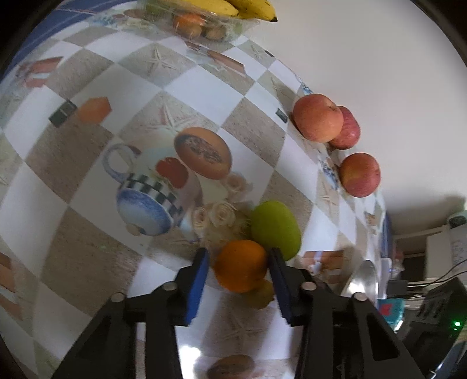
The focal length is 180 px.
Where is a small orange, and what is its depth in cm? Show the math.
Pixel: (240, 266)
Edges: (217, 256), (265, 275)
Span in pixels = √((265 - 217)² + (275 - 256)²) = 52 px
Physical span ≈ 3.4 cm
Depth = focal length · physical span / span in pixels = 180 · 3.4 / 52 = 11.8 cm
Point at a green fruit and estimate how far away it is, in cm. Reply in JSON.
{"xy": [274, 226], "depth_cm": 12.5}
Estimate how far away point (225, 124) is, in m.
0.153
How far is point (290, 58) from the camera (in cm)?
24.1
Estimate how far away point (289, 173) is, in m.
0.184
